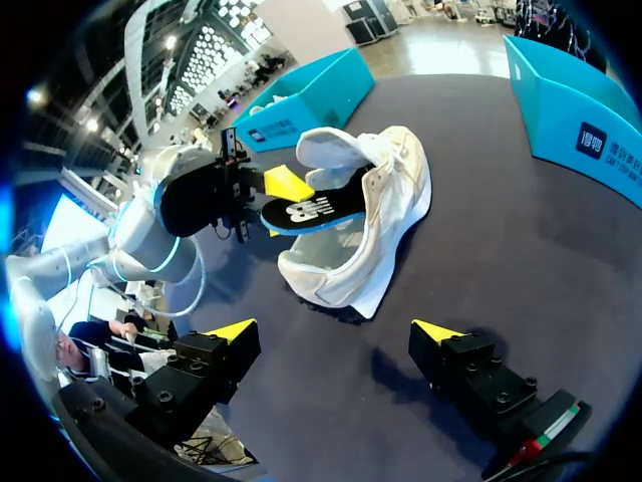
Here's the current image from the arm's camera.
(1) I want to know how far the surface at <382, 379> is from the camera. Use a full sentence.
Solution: From the lens, the surface at <382, 379> is about 20.3 cm away.
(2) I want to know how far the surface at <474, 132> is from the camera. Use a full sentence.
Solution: From the lens, the surface at <474, 132> is about 26.8 cm away.
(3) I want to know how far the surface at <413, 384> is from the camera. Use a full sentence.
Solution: From the lens, the surface at <413, 384> is about 18.4 cm away.
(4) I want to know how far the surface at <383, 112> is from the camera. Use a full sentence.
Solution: From the lens, the surface at <383, 112> is about 40.5 cm away.
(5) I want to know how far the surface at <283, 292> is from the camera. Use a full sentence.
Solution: From the lens, the surface at <283, 292> is about 32.7 cm away.
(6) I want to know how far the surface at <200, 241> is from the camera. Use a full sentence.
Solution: From the lens, the surface at <200, 241> is about 59.7 cm away.
